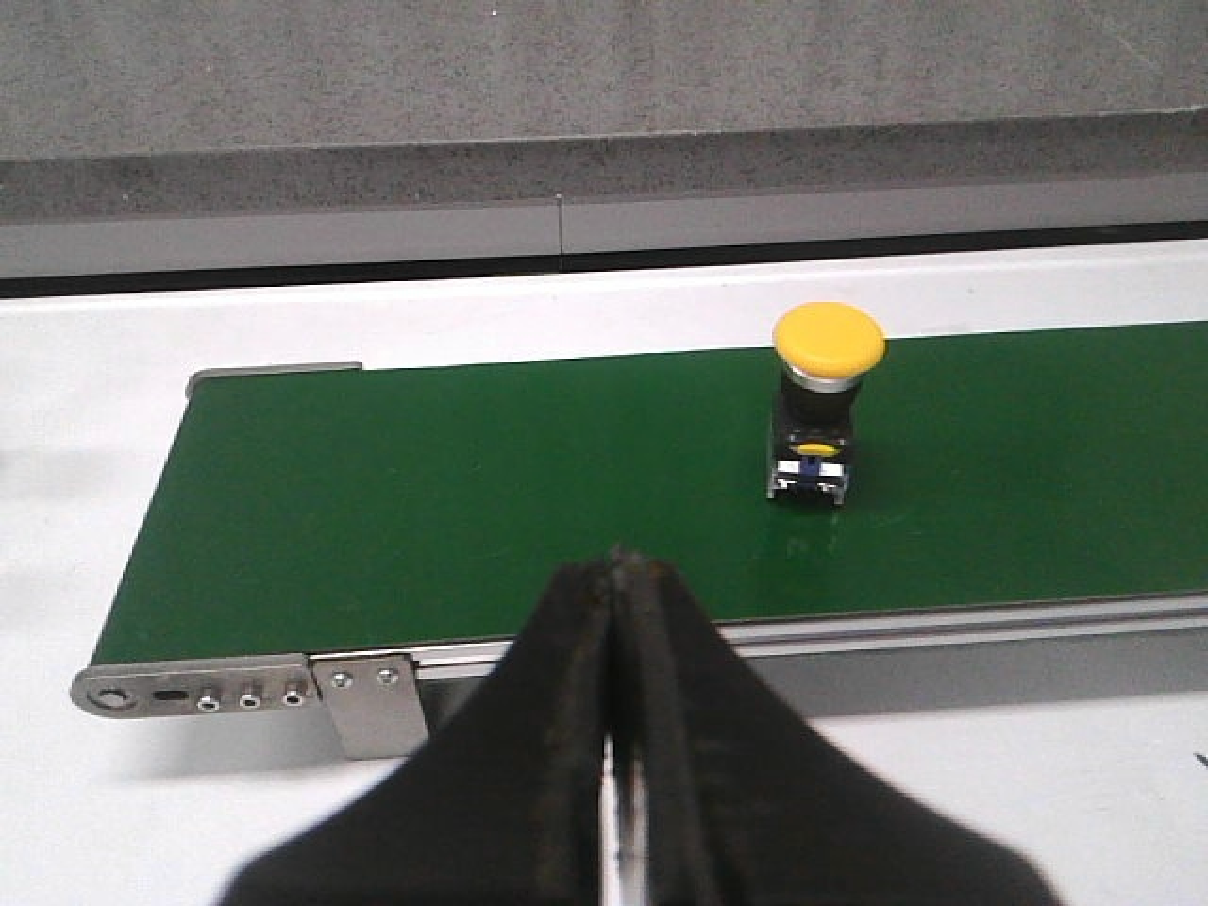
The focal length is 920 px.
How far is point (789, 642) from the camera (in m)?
0.332
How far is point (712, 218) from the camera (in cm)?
58.6
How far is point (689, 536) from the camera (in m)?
0.354
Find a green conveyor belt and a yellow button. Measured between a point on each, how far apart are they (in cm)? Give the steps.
Green conveyor belt: pixel (336, 508), depth ≈ 36.8 cm
Yellow button: pixel (833, 340), depth ≈ 32.4 cm
Difference in the image plane ≈ 19.7 cm
Depth difference = 36.8 - 32.4 = 4.4 cm
Straight-line distance = sqrt(difference in the image plane^2 + depth difference^2) = sqrt(19.7^2 + 4.4^2) = 20.2 cm
